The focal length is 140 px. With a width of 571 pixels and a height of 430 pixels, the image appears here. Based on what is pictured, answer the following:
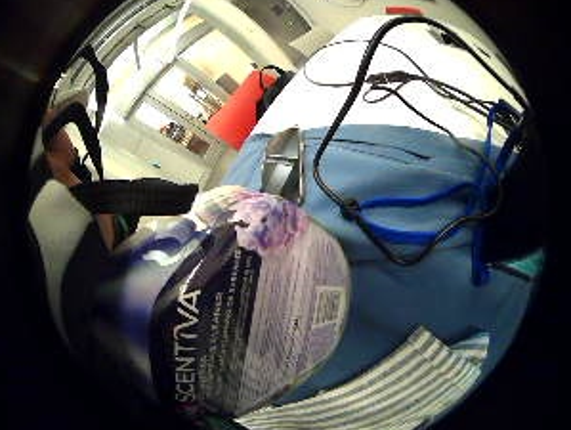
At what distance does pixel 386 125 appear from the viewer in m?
0.116

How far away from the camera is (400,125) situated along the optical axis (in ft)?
0.349

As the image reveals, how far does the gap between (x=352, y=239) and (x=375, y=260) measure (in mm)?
24

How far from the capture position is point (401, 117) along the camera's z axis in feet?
0.348

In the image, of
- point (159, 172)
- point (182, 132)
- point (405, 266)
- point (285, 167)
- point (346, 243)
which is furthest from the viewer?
point (182, 132)

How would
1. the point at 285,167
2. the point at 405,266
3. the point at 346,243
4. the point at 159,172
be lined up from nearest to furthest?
1. the point at 405,266
2. the point at 346,243
3. the point at 285,167
4. the point at 159,172

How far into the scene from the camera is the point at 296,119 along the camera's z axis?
21.3 cm

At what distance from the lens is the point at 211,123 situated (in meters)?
0.564

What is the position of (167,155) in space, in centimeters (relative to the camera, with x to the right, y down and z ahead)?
(-96.4, -46.7, 89.5)

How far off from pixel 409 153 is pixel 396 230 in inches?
2.84

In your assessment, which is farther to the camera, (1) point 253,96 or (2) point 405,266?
(1) point 253,96

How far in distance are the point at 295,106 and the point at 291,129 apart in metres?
0.088

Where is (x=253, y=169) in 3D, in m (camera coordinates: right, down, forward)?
(-0.054, -0.076, 0.228)

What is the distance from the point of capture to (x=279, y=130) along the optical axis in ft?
0.739

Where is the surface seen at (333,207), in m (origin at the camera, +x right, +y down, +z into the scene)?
(0.043, -0.007, 0.127)

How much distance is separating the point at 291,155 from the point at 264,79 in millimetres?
573

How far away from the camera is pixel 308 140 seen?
17.9cm

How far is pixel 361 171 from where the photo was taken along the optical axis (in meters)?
0.120

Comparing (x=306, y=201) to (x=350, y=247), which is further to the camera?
(x=306, y=201)

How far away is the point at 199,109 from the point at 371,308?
5.764 ft

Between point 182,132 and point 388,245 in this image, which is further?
point 182,132

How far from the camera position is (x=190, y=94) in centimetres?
100.4

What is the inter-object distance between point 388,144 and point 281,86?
0.457 metres
